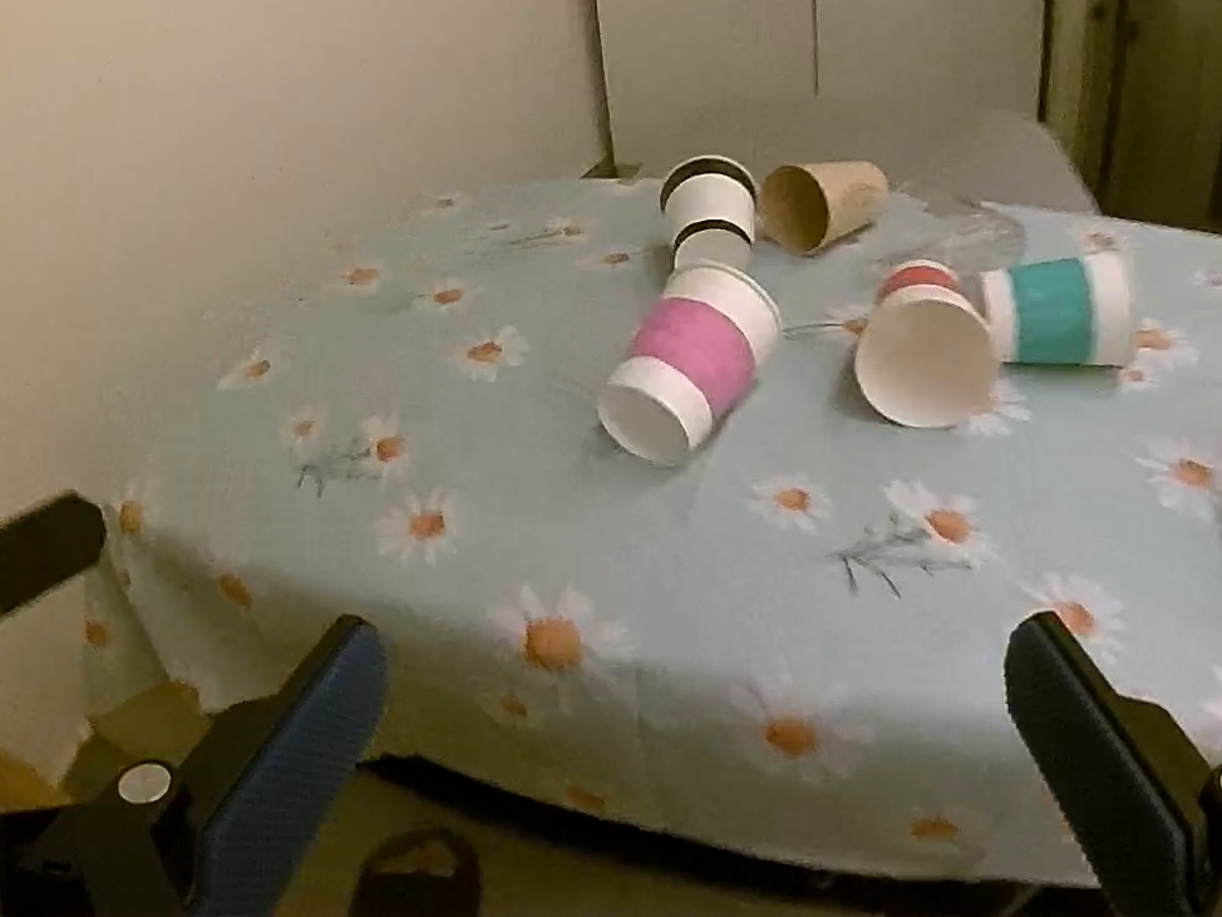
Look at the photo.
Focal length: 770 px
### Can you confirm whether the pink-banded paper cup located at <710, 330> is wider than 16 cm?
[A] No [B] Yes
A

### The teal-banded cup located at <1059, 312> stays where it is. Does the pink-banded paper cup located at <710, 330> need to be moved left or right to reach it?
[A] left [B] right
B

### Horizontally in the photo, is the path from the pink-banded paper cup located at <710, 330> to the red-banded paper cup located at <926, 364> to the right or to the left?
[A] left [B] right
B

